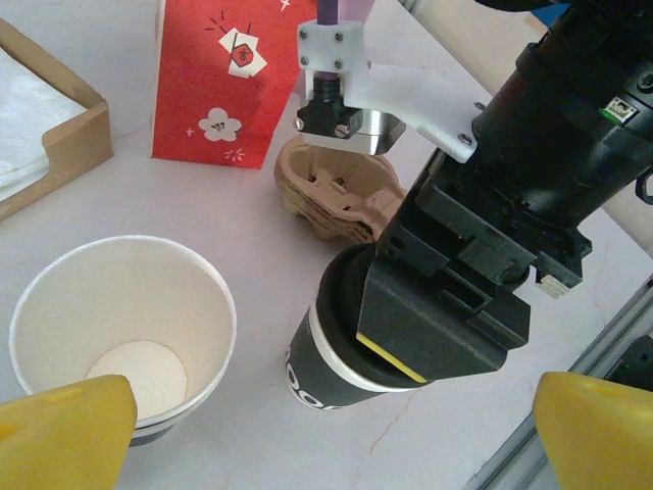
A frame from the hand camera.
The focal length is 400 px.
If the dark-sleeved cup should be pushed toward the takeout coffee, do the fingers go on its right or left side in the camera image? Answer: Right
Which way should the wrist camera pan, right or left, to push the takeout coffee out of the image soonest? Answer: Right
